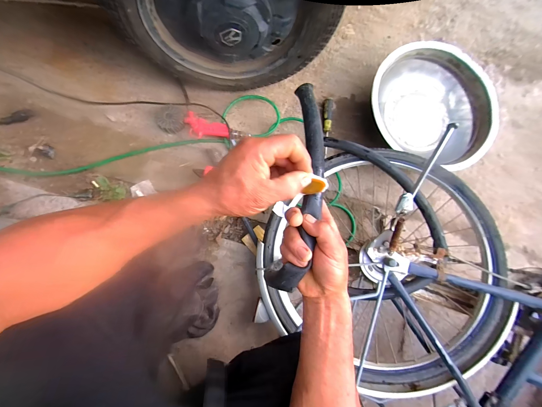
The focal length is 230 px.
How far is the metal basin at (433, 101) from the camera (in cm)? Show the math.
Edge pixels: (447, 43), (447, 170)
Physical span ≈ 38.4 cm
Span in the image = 170 - 43 = 127 px
Distance from the camera = focal length × physical span / span in the image = 230 × 38.4 / 127 = 69.5 cm
